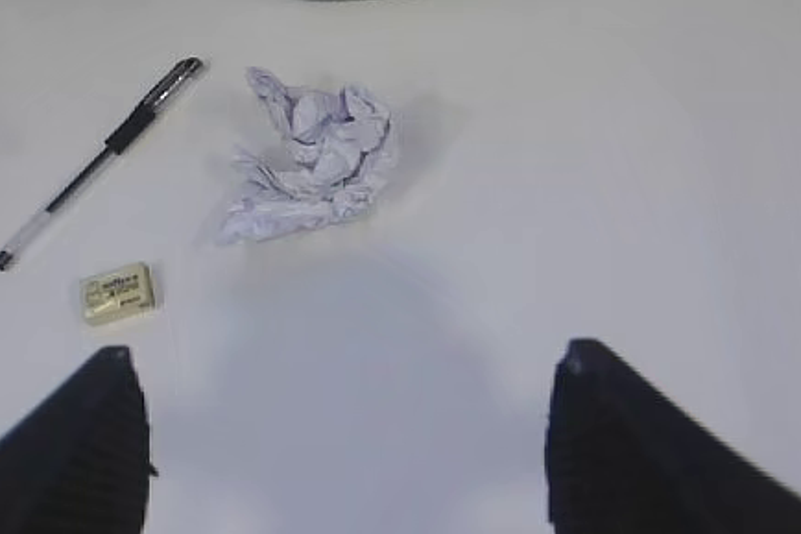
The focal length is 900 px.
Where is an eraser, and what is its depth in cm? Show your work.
Position in the image: (117, 292)
Edge pixels: (82, 304), (151, 284)
Span in pixels = √((151 - 82)² + (304 - 284)²) = 72 px
Real span ≈ 3.4 cm
Depth = focal length · real span / span in pixels = 900 · 3.4 / 72 = 42.5 cm
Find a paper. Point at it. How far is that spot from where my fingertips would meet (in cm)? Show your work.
Where the fingertips would meet: pixel (339, 369), depth ≈ 12.1 cm
Paper: pixel (320, 159), depth ≈ 43.2 cm
Forward = object depth - fingertip depth = 43.2 - 12.1 = 31.1 cm
Right of the fingertips ≈ -1.2 cm
Down from the fingertips ≈ -3.5 cm
Distance = √(forward² + right² + down²) = √(31.1² + (-1.2)² + (-3.5)²) = 31.3 cm
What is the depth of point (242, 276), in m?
0.439
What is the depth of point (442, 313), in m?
0.413
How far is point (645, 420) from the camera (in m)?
0.094
